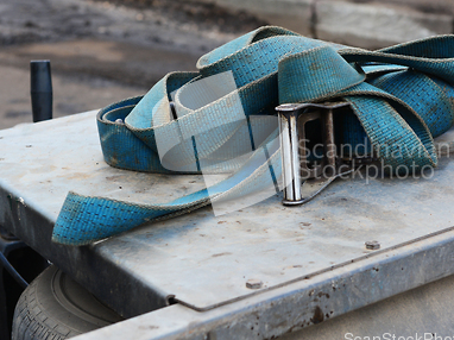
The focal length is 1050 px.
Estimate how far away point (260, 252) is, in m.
0.727
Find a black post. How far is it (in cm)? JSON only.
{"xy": [41, 90], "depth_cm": 114.2}
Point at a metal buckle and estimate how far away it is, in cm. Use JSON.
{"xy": [300, 149], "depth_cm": 84.2}
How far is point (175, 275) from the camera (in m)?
0.703
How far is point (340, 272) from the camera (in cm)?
69.8
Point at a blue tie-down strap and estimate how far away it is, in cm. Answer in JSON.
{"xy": [266, 83], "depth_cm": 86.0}
